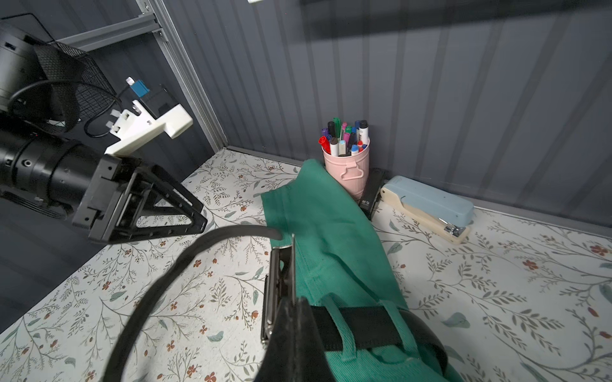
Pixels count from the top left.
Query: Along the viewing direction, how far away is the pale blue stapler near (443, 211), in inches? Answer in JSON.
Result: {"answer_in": 13.5}
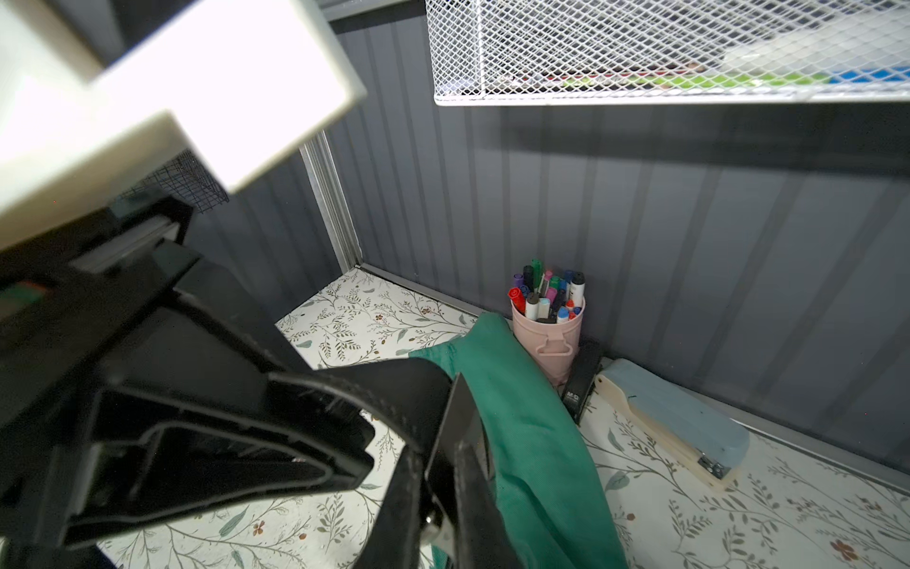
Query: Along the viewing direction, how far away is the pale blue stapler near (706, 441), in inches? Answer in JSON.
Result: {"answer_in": 12.6}
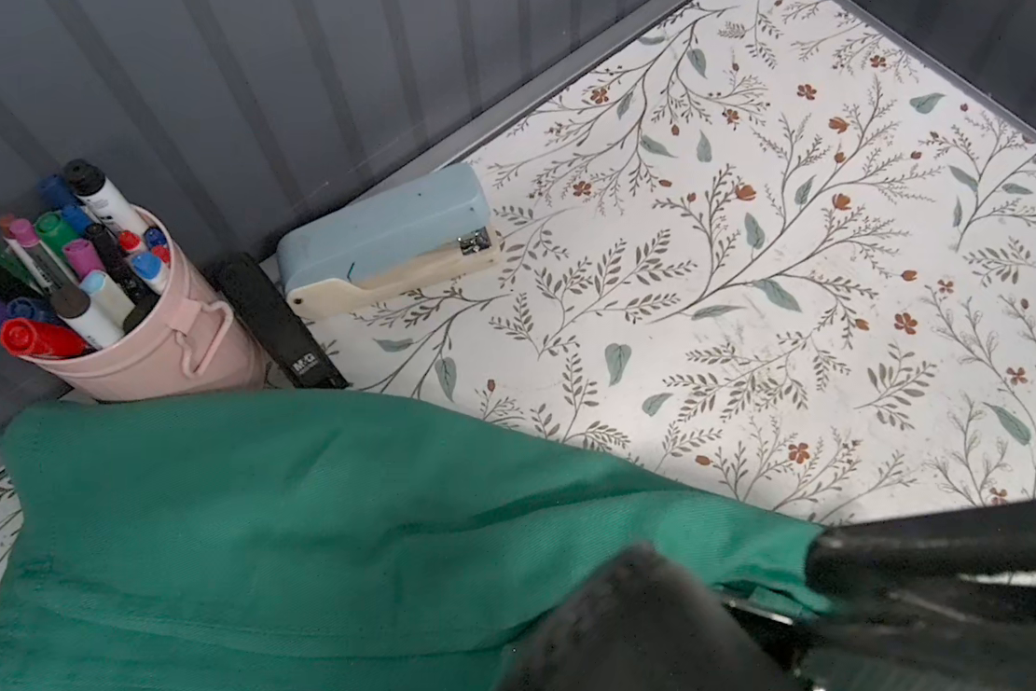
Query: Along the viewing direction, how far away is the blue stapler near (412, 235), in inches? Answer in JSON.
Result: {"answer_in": 16.3}
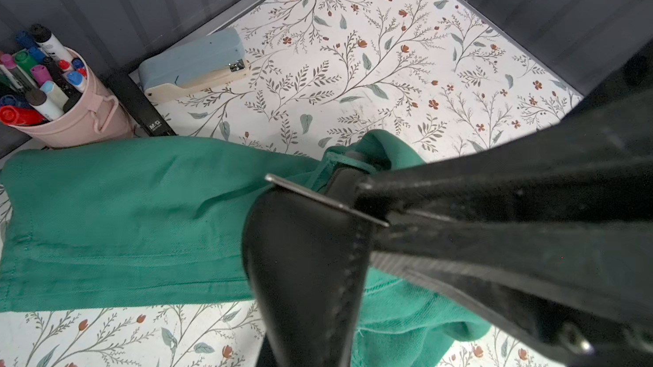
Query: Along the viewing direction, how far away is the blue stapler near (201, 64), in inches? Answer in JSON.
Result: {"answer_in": 15.9}
